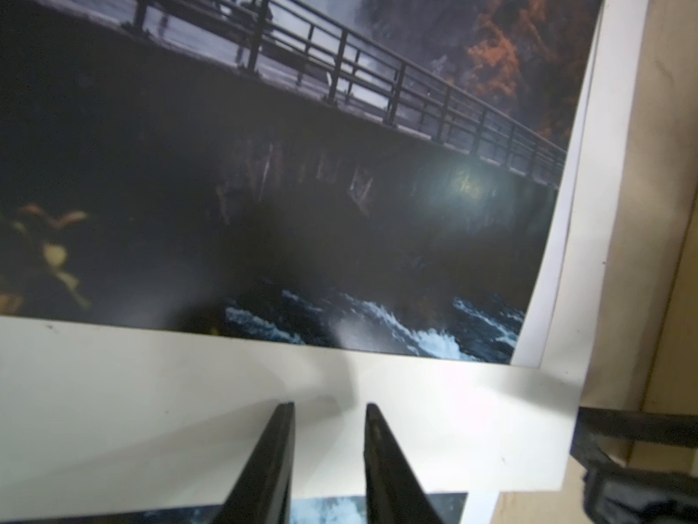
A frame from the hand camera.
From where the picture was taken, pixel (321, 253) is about 4 inches away.
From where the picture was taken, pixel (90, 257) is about 3 inches away.
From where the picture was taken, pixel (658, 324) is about 7 inches away.
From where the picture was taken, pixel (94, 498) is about 3 inches away.
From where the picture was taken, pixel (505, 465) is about 5 inches away.
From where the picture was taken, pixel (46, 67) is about 3 inches away.
